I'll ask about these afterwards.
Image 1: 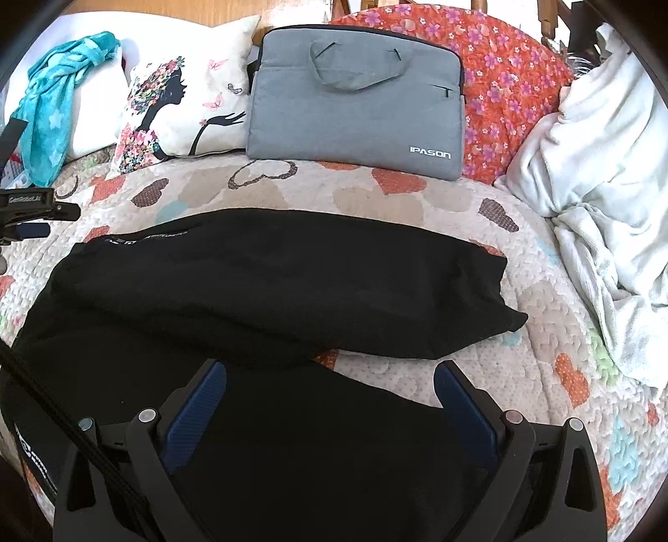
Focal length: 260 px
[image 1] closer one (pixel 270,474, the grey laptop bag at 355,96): pixel 270,474
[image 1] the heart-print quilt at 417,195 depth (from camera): 329 mm
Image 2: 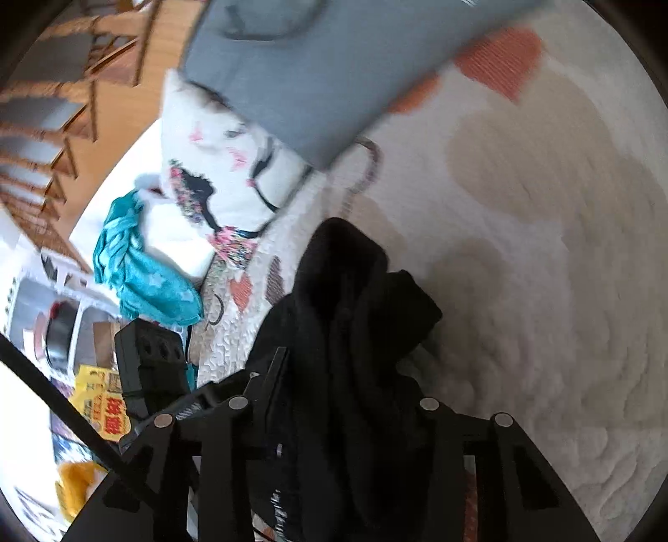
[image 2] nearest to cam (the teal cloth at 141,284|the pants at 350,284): the pants
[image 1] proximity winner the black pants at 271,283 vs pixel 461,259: the black pants at 271,283
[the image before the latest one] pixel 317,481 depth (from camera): 106 mm
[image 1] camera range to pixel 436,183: 365 mm
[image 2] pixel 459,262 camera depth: 126 mm
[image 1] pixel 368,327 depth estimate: 152 mm
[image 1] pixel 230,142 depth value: 391 mm
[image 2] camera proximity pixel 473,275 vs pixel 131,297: pixel 473,275
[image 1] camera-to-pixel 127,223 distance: 282 mm
